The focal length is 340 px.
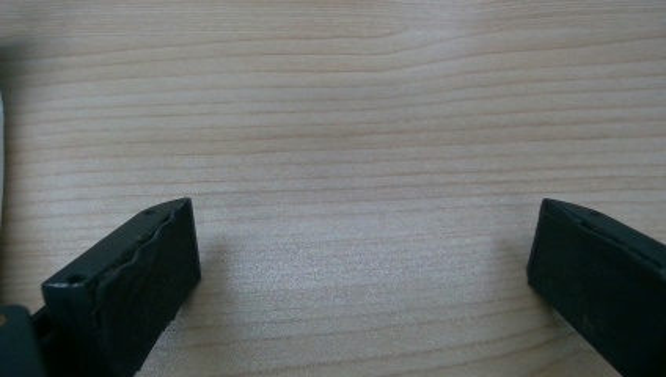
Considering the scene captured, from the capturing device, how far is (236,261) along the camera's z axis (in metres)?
0.099

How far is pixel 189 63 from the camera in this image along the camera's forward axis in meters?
0.132

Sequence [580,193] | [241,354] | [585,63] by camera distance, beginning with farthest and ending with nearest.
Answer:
[585,63] → [580,193] → [241,354]

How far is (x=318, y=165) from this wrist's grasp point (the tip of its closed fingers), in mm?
19

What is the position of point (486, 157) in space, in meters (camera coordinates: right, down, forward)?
(0.053, -0.010, 0.117)

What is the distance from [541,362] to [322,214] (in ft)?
0.235

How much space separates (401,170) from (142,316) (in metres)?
0.083

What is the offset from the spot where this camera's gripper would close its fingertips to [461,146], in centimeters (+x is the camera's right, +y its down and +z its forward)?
(3.6, -2.1, 0.6)

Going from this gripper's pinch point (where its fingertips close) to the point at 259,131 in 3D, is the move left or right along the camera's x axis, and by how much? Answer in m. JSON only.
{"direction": "left", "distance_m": 0.034}

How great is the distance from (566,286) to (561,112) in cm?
7.8

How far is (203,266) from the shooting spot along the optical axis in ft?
0.327

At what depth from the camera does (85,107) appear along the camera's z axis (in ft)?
0.403

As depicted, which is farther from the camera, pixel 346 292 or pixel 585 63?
pixel 585 63

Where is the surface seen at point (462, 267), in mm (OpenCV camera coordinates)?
(38, 23, 100)

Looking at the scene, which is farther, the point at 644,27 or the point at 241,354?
the point at 644,27

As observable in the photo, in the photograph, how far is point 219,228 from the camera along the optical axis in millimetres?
103

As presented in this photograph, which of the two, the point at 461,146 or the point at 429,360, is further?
the point at 461,146

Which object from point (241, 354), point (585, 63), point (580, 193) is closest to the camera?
point (241, 354)

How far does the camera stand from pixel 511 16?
0.145 meters

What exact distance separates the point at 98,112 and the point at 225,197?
0.060 meters

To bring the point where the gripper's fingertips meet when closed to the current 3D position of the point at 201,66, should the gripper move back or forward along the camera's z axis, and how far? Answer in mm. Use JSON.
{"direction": "forward", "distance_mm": 19}

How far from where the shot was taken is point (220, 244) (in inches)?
4.00

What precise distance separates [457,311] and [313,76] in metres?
0.094

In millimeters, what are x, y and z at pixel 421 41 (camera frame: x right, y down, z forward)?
(36, -59, 138)

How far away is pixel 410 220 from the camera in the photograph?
10.6 centimetres

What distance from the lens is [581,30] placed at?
0.464ft
